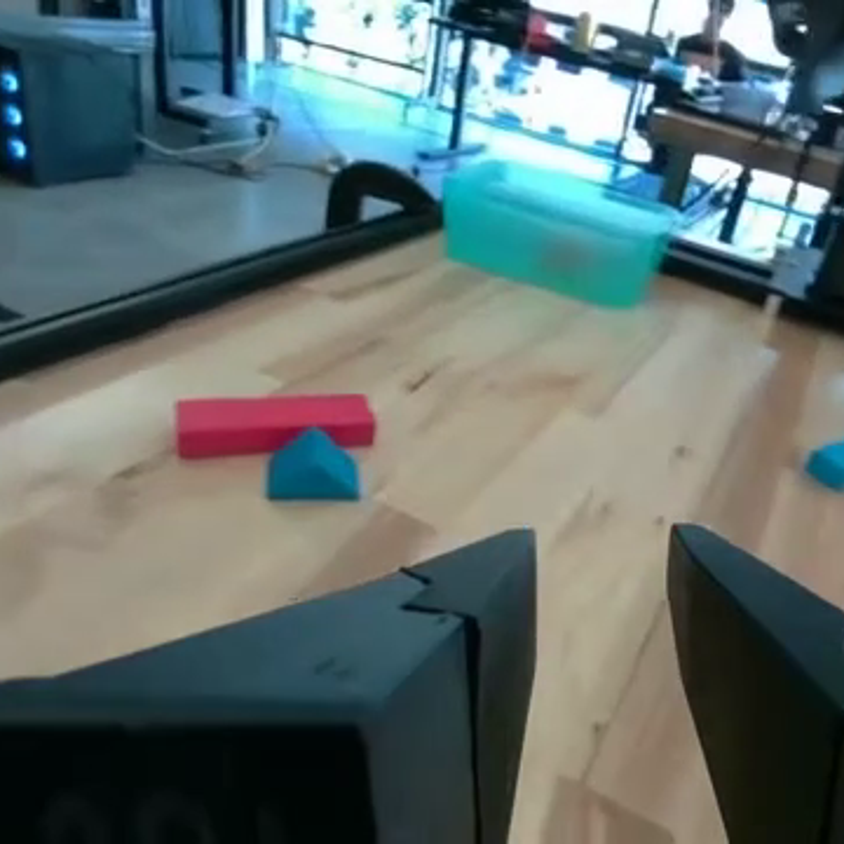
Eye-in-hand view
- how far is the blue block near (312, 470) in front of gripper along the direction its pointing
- Approx. 8.4 inches
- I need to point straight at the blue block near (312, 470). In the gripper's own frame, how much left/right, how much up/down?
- Left 4.2 inches and down 3.0 inches
